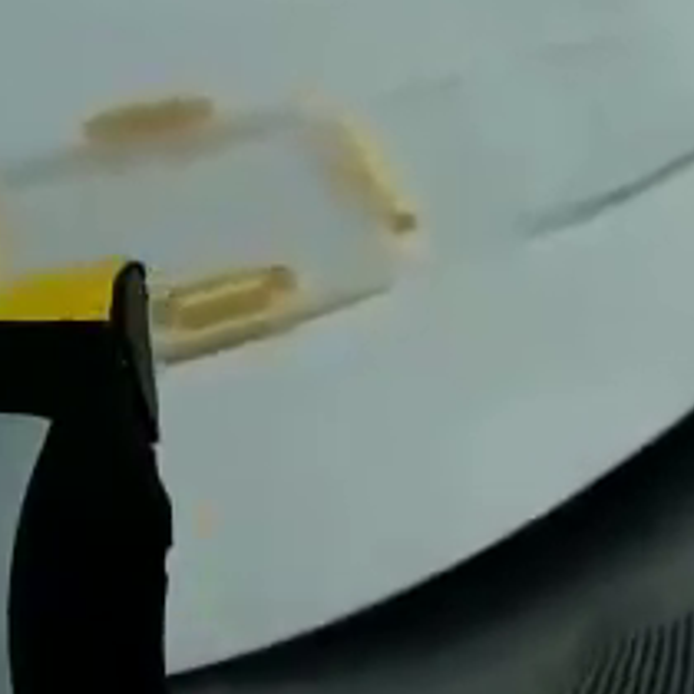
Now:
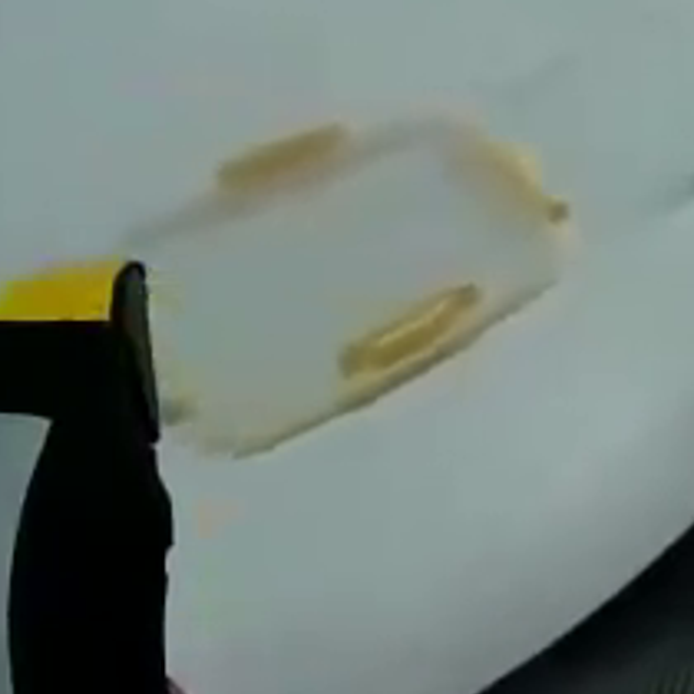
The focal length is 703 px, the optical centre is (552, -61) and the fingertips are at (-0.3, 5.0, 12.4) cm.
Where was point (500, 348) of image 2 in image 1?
[319, 339]
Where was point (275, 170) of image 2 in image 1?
[143, 132]
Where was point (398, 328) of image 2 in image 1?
[203, 292]
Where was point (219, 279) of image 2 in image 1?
[75, 222]
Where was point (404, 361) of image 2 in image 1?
[216, 328]
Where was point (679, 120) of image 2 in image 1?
[564, 154]
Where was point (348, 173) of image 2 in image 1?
[219, 148]
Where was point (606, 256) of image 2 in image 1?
[452, 270]
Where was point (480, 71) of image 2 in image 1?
[369, 76]
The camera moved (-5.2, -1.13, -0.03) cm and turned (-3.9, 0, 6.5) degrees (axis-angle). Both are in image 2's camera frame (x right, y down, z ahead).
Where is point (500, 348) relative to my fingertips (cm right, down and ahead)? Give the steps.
Same point in image 1: (319, 339)
Lens distortion: too large to triangulate
Depth ≈ 24.0 cm
Right of the camera ≈ -2.0 cm
Down from the camera ≈ 16.0 cm
From the fingertips = (right, down, depth) − fingertips = (-2.0, 16.0, 24.0) − (-0.3, 5.0, 12.4) = (-1.7, 11.0, 11.6) cm
Between the fingers? no
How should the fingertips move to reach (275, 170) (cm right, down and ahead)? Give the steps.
Same point in image 1: (143, 132)
Lens distortion: too large to triangulate
Depth ≈ 27.4 cm
Right of the camera ≈ -11.9 cm
Down from the camera ≈ 9.9 cm
From the fingertips = (right, down, depth) − fingertips = (-11.9, 9.9, 27.4) − (-0.3, 5.0, 12.4) = (-11.6, 4.9, 15.0) cm
Between the fingers? no
